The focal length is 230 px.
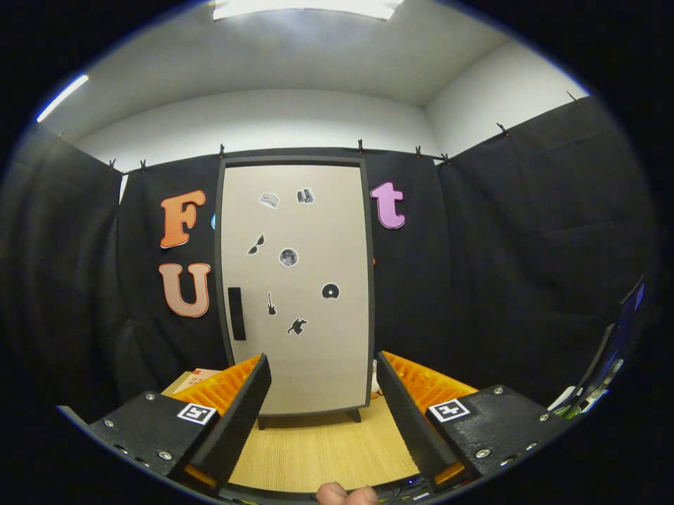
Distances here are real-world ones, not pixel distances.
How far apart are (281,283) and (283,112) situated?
161.4 centimetres

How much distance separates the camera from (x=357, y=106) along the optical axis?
4.998ft

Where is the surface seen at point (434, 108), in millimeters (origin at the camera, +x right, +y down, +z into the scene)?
(933, -1537, 1576)

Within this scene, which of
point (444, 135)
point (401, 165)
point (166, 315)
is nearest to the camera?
point (166, 315)

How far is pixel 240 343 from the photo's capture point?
0.397 metres

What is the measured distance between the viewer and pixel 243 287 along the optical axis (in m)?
0.408

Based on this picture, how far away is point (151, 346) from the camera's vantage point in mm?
793

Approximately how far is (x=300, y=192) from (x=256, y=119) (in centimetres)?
139.8

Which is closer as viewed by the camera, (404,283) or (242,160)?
(242,160)

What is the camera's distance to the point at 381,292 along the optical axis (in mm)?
1067

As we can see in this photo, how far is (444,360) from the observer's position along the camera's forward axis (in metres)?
1.073

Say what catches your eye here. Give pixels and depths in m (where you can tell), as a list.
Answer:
- shoe cabinet (295, 287): 0.427 m
- cardboard box (194, 379)
- dark vertical handle (236, 313): 0.399 m
- black booth wall (498, 266): 0.899 m

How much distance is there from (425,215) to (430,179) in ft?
0.853

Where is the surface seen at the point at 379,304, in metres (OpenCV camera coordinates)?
(0.206, 0.284, 1.062)

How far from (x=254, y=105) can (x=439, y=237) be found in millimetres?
1683

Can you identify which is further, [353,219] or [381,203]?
[381,203]

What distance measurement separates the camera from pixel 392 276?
1079mm

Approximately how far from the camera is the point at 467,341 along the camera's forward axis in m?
0.978
